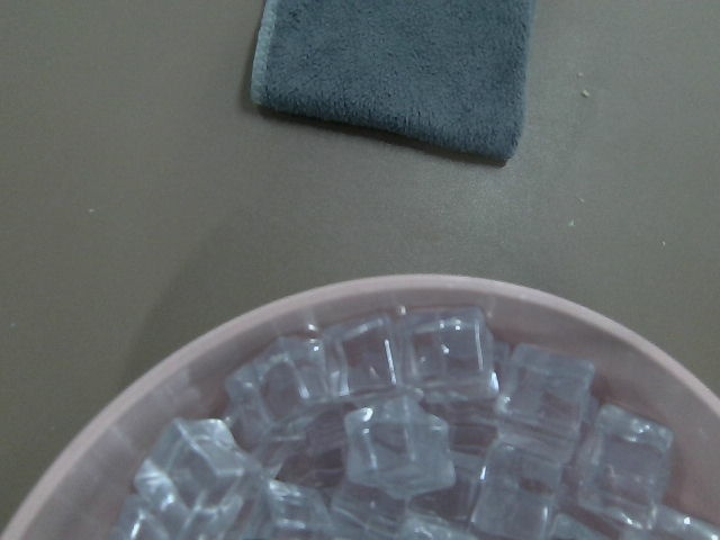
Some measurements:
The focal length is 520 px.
With the point at <523, 493> set to zero depth, the point at <50, 44> sits at 0.076 m.
The point at <489, 186> and the point at <53, 210> sit about 0.189 m from each other.
The camera depth at the point at <489, 186> is 0.241 m.
The direct distance between the point at <506, 151> and the point at <523, 493> works out to 0.147 m.
